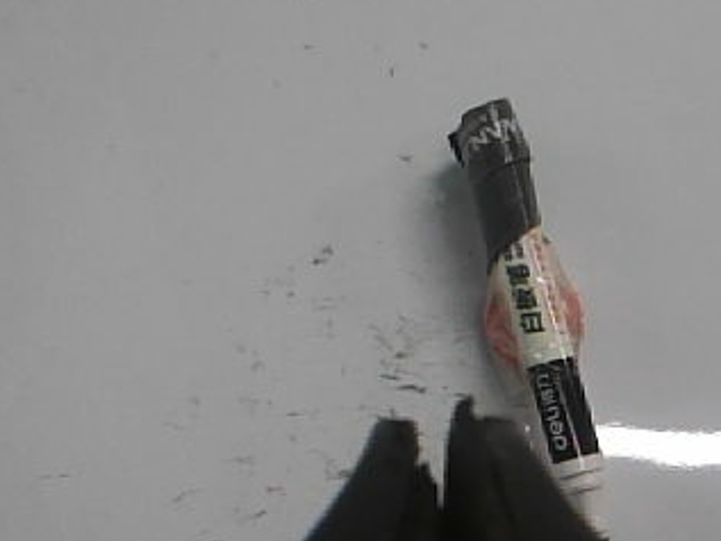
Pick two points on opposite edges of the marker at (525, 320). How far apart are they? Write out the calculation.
Real span ≈ 2.9 cm
Opposite edges: (485, 328), (581, 310)
Span in the image = √((581 − 485)² + (328 − 310)²) = 98 px
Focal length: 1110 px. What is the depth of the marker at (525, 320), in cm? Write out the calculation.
Depth = focal length × real span ÷ span in the image = 1110 × 2.9 ÷ 98 = 32.8 cm
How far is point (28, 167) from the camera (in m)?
0.355
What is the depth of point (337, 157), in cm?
35.6
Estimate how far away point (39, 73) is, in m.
0.362
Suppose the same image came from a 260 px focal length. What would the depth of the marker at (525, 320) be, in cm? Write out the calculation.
Depth = focal length × real span ÷ span in the image = 260 × 2.9 ÷ 98 = 7.7 cm
